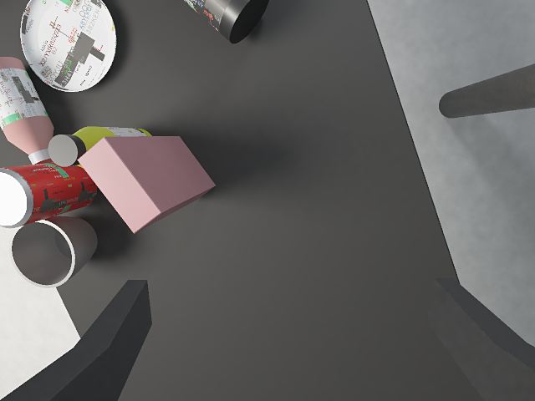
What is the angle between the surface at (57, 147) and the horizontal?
0 deg.
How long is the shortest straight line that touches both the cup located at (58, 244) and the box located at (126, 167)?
13.8 centimeters.
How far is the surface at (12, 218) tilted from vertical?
90 deg.
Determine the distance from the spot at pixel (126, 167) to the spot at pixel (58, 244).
29.3 centimeters.
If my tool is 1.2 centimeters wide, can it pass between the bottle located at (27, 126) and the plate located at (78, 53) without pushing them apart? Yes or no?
No.
